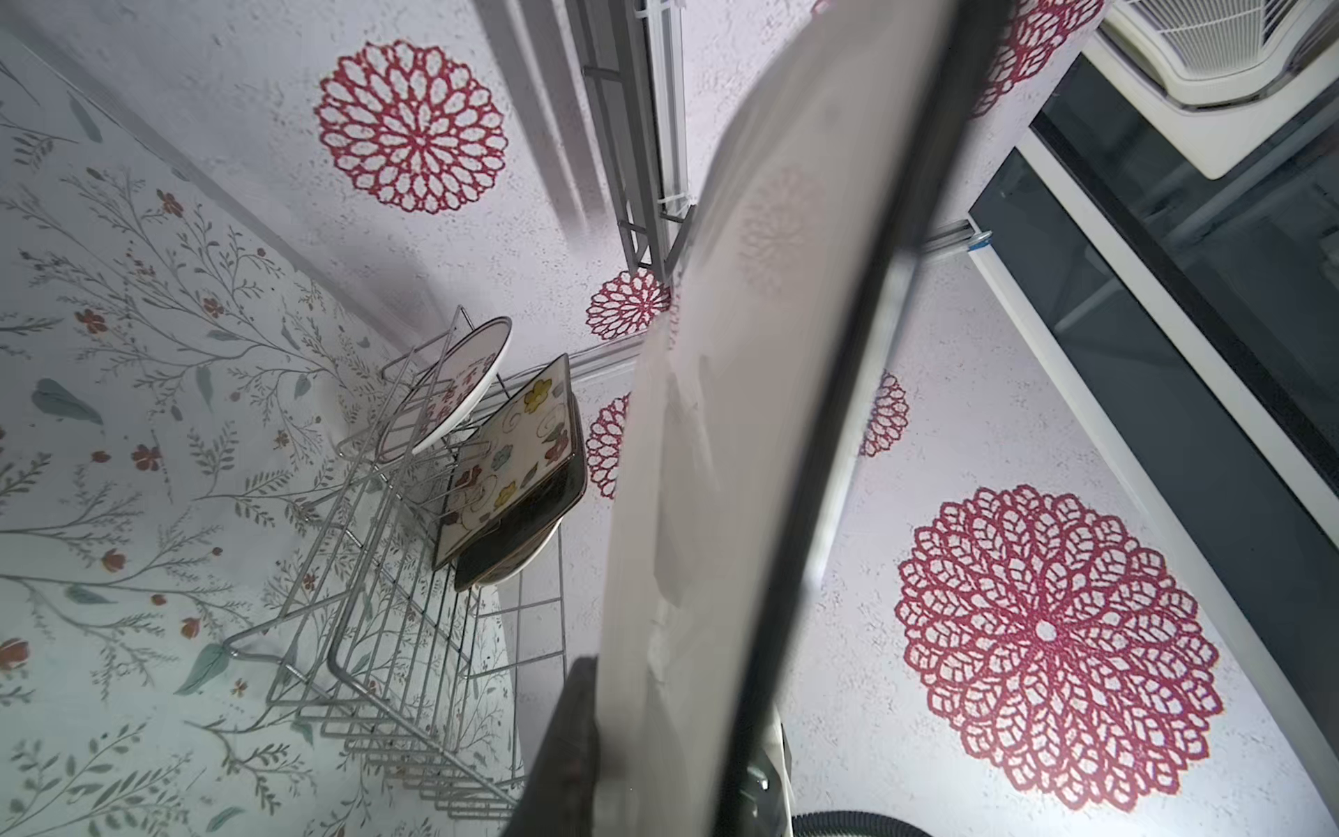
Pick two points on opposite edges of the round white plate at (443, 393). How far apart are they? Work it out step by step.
Real size ≈ 18.5 cm
Opposite edges: (379, 458), (510, 333)
Apparent size = √((510 − 379)² + (458 − 333)²) = 181 px
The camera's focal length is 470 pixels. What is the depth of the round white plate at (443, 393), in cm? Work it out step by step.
Distance = focal length × real size / apparent size = 470 × 18.5 / 181 = 48.0 cm
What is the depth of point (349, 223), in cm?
52.0
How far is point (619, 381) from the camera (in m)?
0.884
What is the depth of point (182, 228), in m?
0.362
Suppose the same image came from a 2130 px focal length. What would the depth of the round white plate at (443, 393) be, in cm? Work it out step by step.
Distance = focal length × real size / apparent size = 2130 × 18.5 / 181 = 217.7 cm
